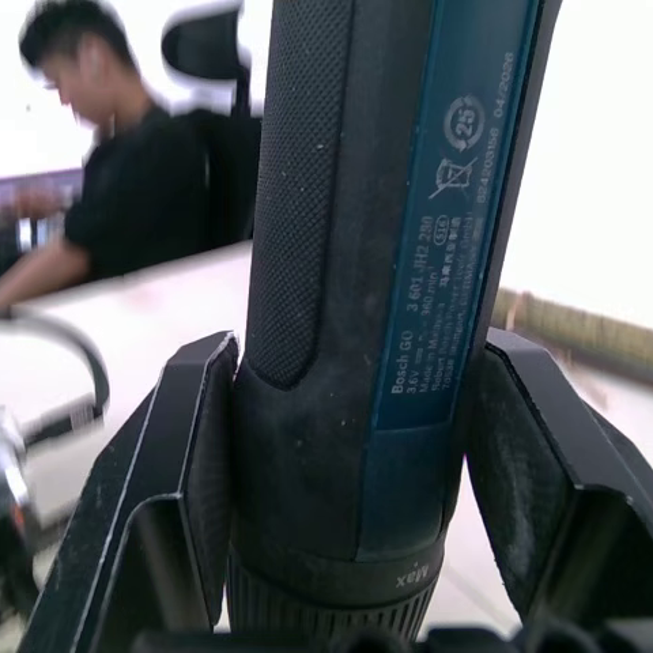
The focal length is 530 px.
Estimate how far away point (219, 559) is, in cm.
7.2
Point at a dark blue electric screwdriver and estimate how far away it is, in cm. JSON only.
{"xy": [402, 105], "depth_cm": 5.9}
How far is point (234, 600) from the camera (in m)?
0.09
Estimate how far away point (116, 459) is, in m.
0.06
